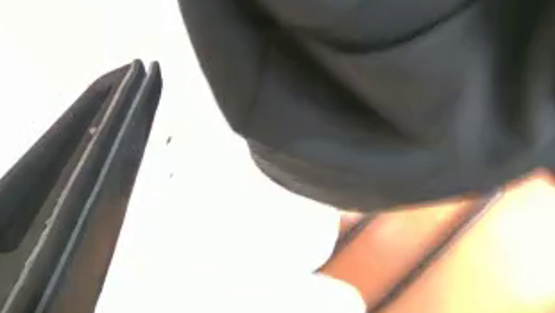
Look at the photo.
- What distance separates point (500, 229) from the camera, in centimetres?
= 119.3
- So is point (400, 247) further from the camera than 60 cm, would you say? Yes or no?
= Yes.
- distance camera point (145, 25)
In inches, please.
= 26.1
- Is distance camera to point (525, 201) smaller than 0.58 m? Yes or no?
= No.
